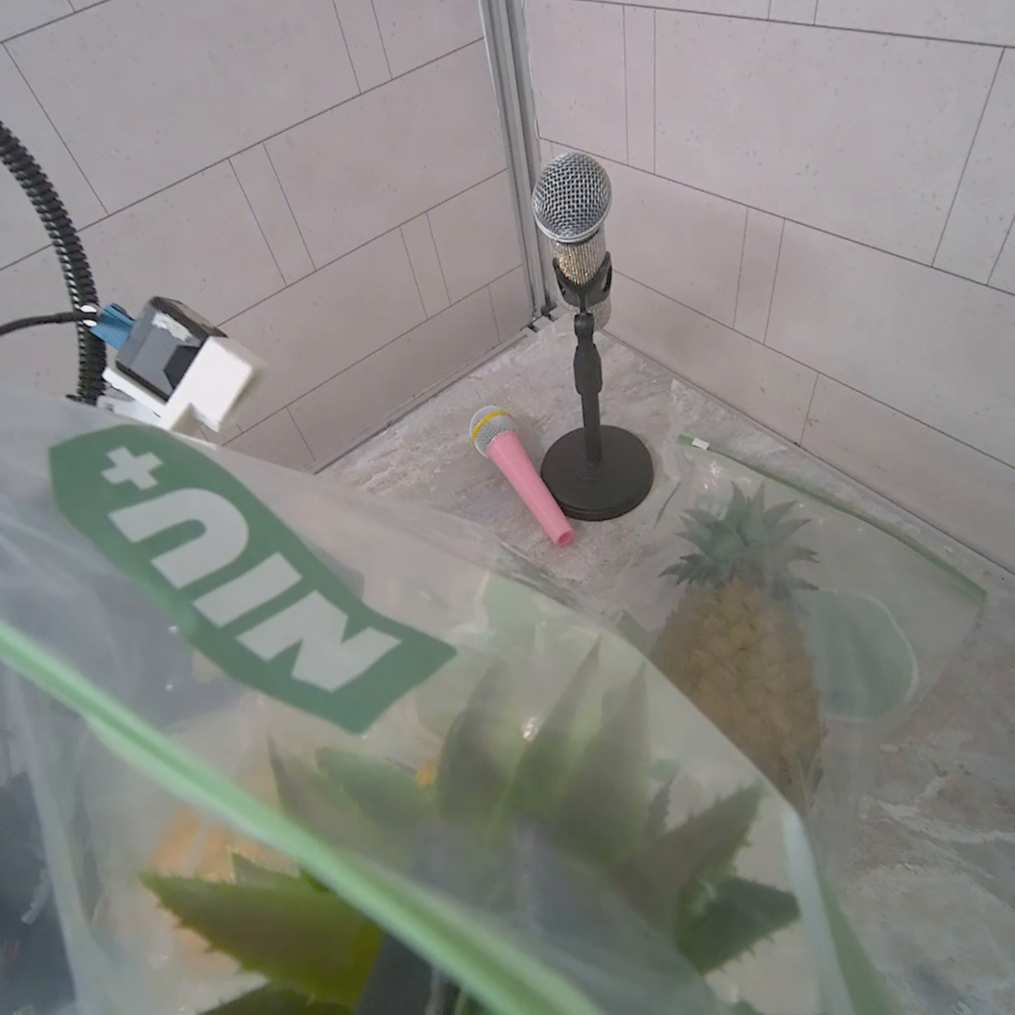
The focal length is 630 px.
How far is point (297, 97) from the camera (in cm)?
62.0
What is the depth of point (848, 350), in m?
0.534
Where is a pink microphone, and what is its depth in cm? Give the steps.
Position in the image: (518, 475)
Opposite edges: (480, 409), (553, 543)
Span in the image = √((553 - 480)² + (543 - 409)²) = 153 px
Physical span ≈ 15.6 cm
Depth = focal length × physical span / span in the image = 630 × 15.6 / 153 = 64.2 cm
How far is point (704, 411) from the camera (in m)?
0.678
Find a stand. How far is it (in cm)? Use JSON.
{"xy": [587, 372], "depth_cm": 55.6}
